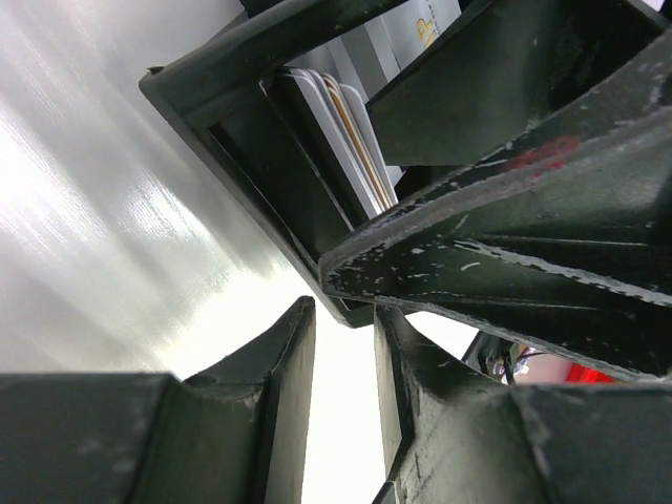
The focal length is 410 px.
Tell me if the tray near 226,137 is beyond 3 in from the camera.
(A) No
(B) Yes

(B)

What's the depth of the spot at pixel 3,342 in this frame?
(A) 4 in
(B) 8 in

(A)

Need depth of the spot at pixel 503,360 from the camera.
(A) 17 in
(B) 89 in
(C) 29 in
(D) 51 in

(A)

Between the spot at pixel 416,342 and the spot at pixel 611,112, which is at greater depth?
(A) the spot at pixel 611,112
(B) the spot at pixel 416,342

(B)

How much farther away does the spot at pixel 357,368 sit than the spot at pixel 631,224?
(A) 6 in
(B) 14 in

(A)

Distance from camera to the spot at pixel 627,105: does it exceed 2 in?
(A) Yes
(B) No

(A)

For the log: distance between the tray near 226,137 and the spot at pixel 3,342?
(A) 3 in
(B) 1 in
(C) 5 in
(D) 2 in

(A)

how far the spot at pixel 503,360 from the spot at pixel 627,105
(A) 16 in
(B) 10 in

(A)

